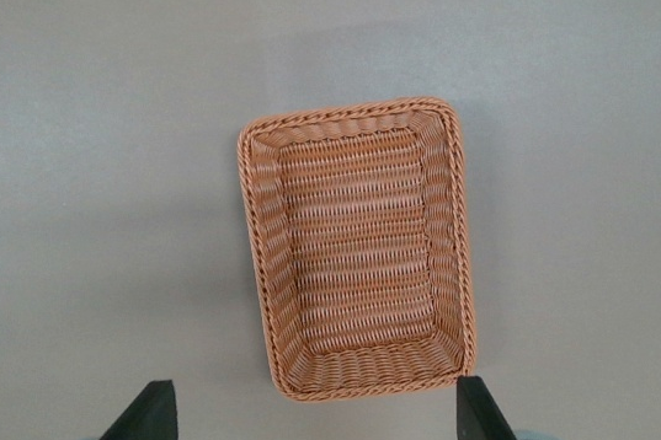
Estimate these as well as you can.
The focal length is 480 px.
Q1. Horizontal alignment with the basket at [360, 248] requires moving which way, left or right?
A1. right

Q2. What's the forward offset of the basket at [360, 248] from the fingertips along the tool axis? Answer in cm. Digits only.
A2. 43.5

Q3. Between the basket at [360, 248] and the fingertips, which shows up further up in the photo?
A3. the basket at [360, 248]

